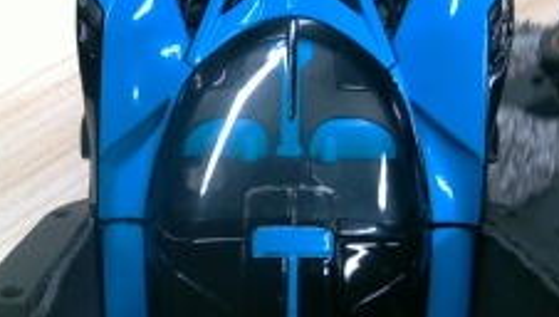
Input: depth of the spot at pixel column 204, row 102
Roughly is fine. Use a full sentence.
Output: The distance between the lens and the spot at pixel column 204, row 102 is 7 centimeters.
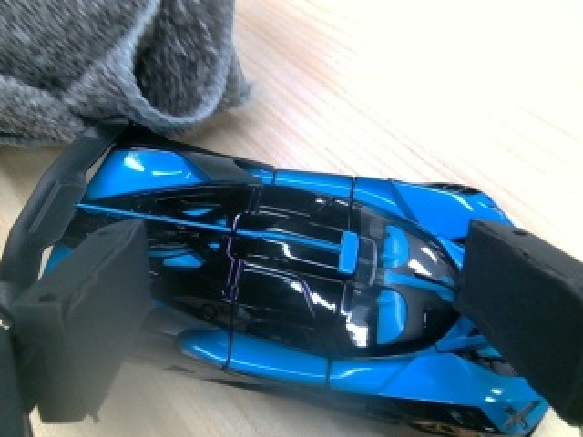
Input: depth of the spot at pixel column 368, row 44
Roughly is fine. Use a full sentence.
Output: The distance between the lens and the spot at pixel column 368, row 44 is 19 centimeters.
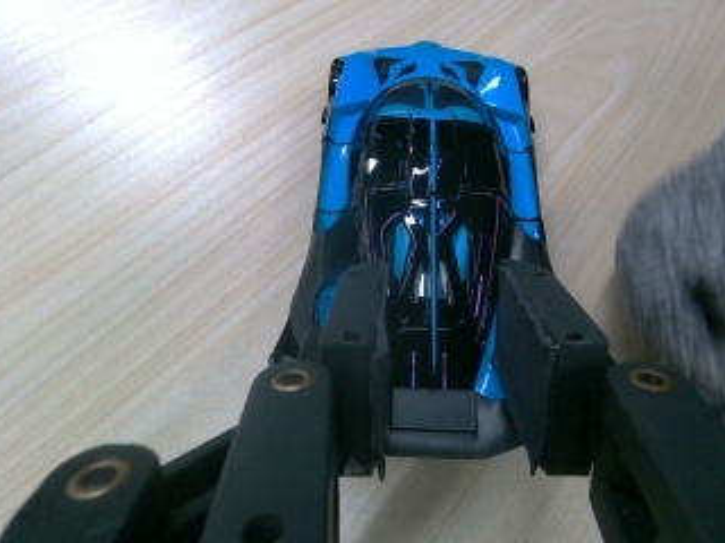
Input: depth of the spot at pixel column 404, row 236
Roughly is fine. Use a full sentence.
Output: The distance between the lens and the spot at pixel column 404, row 236 is 10 centimeters.
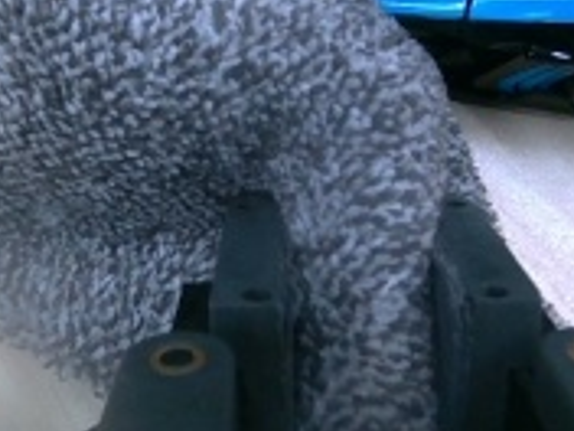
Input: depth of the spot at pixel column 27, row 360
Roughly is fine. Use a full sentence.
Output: The distance between the lens and the spot at pixel column 27, row 360 is 13 centimeters.
